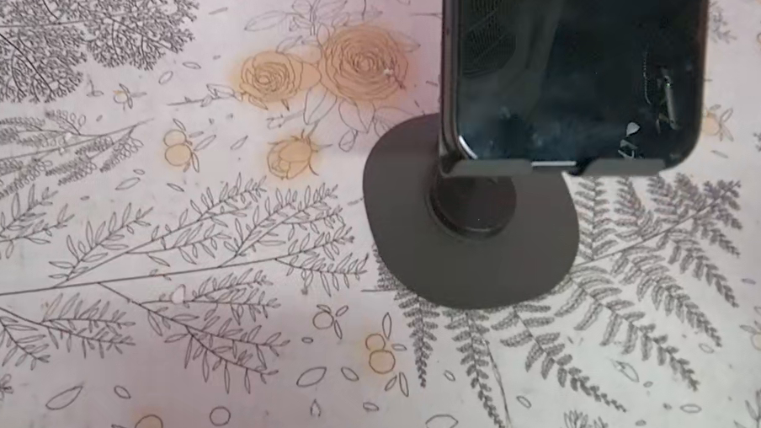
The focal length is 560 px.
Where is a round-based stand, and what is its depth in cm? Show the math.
Pixel: (472, 237)
Edge pixels: (364, 176), (567, 272)
Apparent span = sqrt((567 - 364)^2 + (272 - 176)^2) = 225 px
Real span ≈ 8.2 cm
Depth = focal length * real span / apparent span = 560 * 8.2 / 225 = 20.4 cm
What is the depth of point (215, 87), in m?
0.23
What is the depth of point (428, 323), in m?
0.19
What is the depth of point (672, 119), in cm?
14.8
